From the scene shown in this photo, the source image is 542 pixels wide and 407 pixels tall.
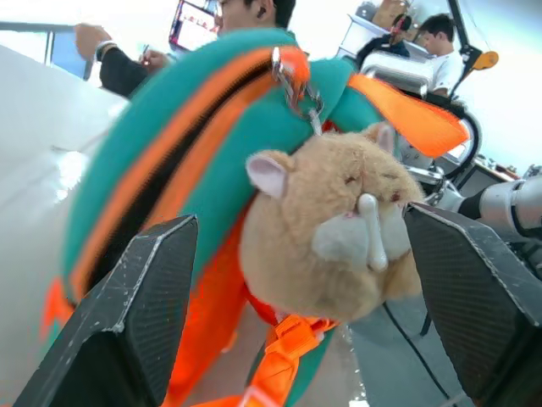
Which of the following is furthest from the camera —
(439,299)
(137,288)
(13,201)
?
(13,201)

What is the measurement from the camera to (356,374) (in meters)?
0.340

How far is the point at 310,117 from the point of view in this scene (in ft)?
0.509

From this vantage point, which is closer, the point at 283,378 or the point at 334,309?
the point at 334,309

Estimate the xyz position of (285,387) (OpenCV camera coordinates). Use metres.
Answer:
(0.008, 0.093, 0.169)

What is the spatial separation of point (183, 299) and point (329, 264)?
2.16 inches

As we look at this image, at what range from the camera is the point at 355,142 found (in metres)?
0.131

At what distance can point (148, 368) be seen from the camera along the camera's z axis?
0.211 ft

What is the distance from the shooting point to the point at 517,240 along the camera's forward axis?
344 millimetres

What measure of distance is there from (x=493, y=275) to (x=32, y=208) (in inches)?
15.90

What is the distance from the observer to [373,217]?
11.9cm

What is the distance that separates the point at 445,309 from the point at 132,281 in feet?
0.231

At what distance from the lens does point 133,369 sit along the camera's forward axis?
6.0cm

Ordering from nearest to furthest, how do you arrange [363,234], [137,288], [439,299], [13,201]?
[137,288]
[439,299]
[363,234]
[13,201]

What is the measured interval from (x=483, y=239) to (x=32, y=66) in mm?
819

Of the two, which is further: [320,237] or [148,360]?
[320,237]

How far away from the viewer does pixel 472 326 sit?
6.9cm

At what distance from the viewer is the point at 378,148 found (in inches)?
5.30

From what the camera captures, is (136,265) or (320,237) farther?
(320,237)

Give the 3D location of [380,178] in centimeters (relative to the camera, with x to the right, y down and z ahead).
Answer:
(4.1, -1.0, 12.5)

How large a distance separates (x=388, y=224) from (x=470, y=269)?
0.053 metres

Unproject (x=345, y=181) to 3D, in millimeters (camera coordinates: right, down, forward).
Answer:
(28, -9, 123)
